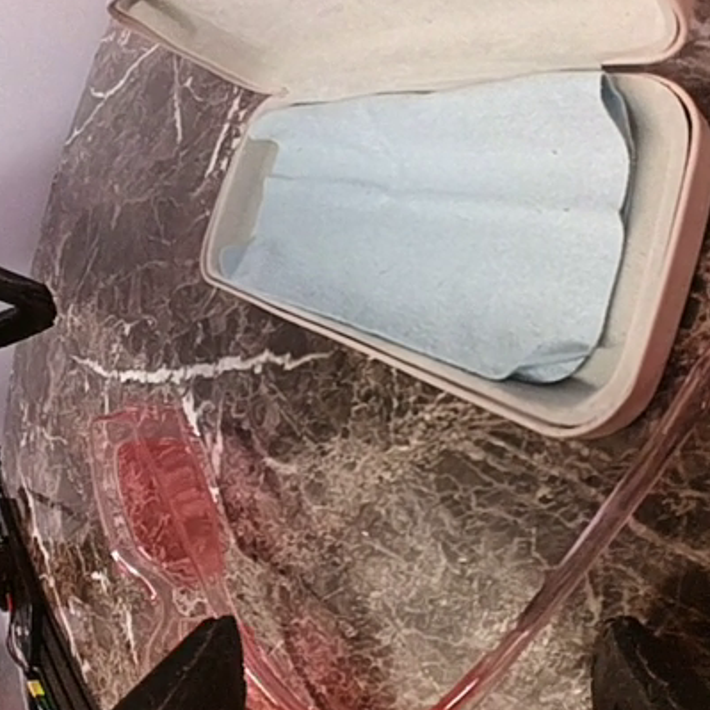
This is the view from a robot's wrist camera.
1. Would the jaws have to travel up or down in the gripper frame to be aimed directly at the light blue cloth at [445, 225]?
up
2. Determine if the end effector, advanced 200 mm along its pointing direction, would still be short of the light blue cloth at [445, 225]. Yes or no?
no
